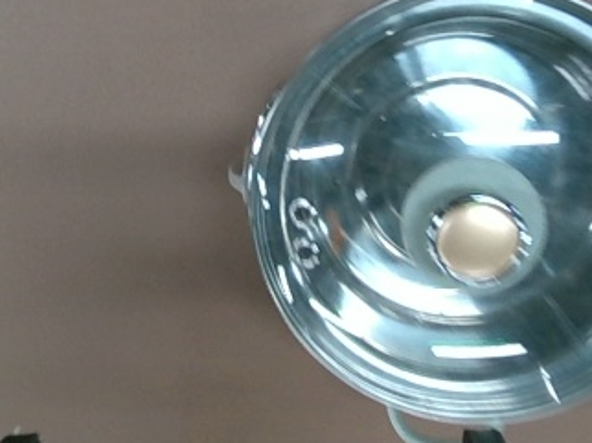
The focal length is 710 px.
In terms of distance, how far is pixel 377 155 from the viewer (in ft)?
1.577

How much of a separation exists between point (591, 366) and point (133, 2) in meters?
0.391

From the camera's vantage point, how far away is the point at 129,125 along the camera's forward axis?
535 millimetres

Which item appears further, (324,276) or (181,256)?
(181,256)

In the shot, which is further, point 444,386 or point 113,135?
point 113,135

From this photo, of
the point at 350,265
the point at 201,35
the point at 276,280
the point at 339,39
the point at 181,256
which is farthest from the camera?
the point at 181,256

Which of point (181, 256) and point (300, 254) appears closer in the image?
point (300, 254)

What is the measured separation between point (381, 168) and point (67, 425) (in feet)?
1.142

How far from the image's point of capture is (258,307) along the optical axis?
555mm

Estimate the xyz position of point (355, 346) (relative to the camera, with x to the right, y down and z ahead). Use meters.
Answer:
(0.036, 0.075, 0.433)

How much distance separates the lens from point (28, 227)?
0.568 meters

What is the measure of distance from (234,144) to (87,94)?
0.119 meters

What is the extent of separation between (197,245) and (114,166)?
88 mm

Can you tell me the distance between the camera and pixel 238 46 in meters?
0.508

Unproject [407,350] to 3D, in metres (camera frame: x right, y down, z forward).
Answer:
(0.069, 0.079, 0.445)

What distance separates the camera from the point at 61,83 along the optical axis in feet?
1.757

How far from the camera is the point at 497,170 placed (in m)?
0.353

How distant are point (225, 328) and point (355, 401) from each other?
117 mm

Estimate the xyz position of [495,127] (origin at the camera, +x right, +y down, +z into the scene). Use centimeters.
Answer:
(13.3, -6.3, 47.0)

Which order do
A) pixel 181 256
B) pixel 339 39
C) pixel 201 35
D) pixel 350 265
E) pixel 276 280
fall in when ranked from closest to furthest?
pixel 339 39 < pixel 276 280 < pixel 350 265 < pixel 201 35 < pixel 181 256

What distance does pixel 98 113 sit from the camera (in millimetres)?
536

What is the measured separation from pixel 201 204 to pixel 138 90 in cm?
9.7

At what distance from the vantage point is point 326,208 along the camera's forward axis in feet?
1.486
